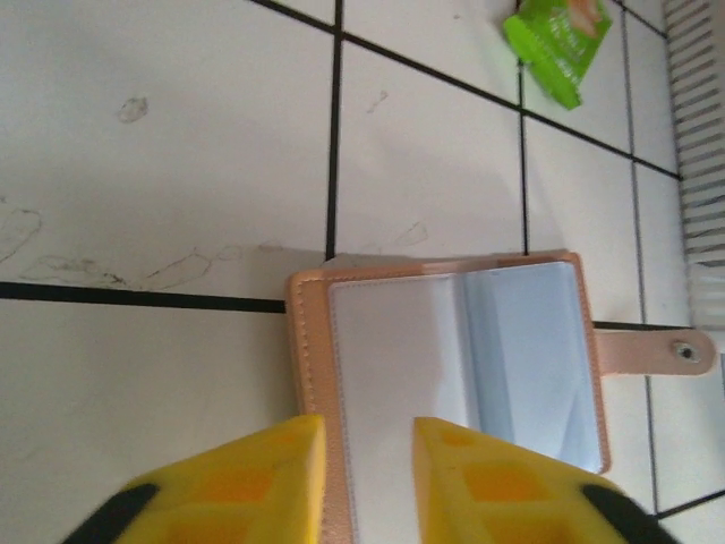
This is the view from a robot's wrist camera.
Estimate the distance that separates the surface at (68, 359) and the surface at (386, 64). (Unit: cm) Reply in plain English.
Just about 14.5 cm.

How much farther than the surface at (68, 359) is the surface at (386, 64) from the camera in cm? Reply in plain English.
The surface at (386, 64) sits 6.3 cm further back.

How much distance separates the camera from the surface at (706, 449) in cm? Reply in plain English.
27.1 cm.

